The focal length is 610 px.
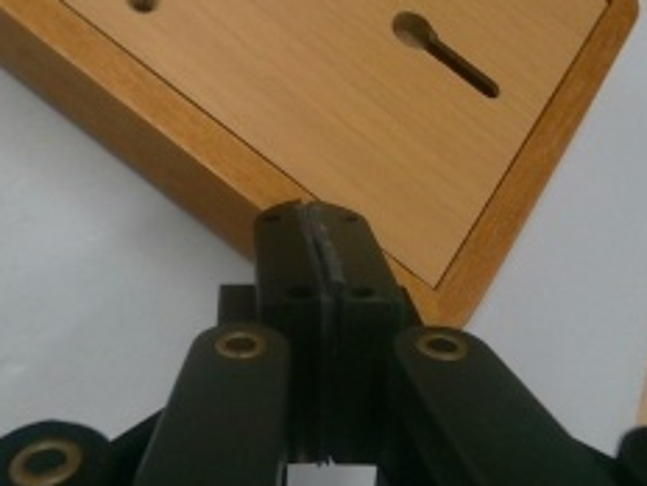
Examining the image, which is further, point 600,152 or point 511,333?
point 600,152

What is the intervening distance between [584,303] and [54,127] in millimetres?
128

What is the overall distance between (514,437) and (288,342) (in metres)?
0.028

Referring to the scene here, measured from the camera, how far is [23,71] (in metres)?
0.123

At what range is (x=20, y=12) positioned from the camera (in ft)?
0.387

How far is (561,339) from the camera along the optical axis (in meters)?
0.144

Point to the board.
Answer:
[302, 87]

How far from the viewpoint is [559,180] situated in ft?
0.547

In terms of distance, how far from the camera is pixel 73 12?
11.5 centimetres

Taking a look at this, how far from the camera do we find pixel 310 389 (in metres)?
0.083

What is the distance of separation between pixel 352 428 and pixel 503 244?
0.252ft

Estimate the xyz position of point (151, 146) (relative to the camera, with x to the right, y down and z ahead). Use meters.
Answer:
(-0.034, -0.019, 0.116)

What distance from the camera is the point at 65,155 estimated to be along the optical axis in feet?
0.399

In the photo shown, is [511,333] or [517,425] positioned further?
[511,333]

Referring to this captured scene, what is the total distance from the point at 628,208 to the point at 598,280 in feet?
0.091

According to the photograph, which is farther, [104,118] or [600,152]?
[600,152]

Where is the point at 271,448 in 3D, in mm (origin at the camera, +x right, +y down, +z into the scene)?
(-5, 20, 58)

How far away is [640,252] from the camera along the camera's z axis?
16.5 centimetres
